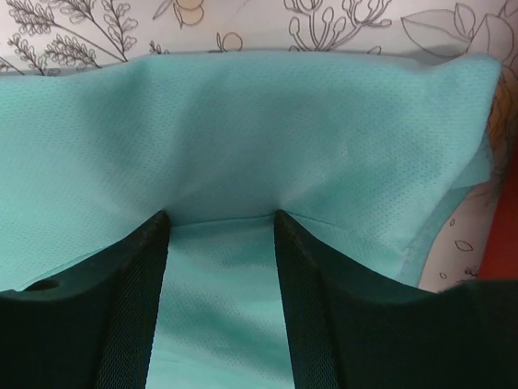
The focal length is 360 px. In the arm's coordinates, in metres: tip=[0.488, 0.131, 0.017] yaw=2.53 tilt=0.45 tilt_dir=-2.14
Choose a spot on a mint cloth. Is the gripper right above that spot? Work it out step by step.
Mint cloth: pixel (365, 145)
Where the gripper would land: (220, 218)
Gap right in the picture: about 0.053 m
Gap up in the picture: about 0.035 m
Picture right, in the arm's axes = (cos(yaw), sin(yaw)) = (cos(2.53), sin(2.53)) = (-0.819, 0.574)
Picture up, in the arm's axes = (-sin(yaw), cos(yaw)) = (-0.574, -0.819)
Move = gap right * picture right + gap up * picture up = 0.053 * (-0.819, 0.574) + 0.035 * (-0.574, -0.819) = (-0.063, 0.002) m
Goal = tip + move = (0.488, 0.131) + (-0.063, 0.002) = (0.425, 0.133) m
Distance to move = sqrt((-0.063)^2 + 0.002^2) = 0.063 m
Lined up (within 0.02 m)? 0.063 >= 0.02, so no
